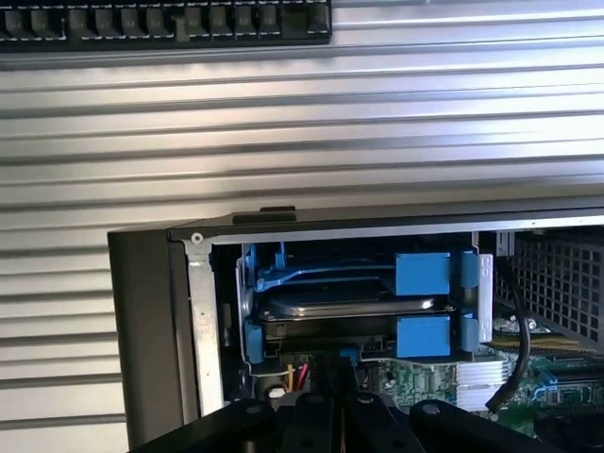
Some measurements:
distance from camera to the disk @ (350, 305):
189 millimeters
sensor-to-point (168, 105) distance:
325 millimeters
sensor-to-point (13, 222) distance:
331 millimeters
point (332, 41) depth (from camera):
323 millimeters
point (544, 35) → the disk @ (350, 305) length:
317 millimeters
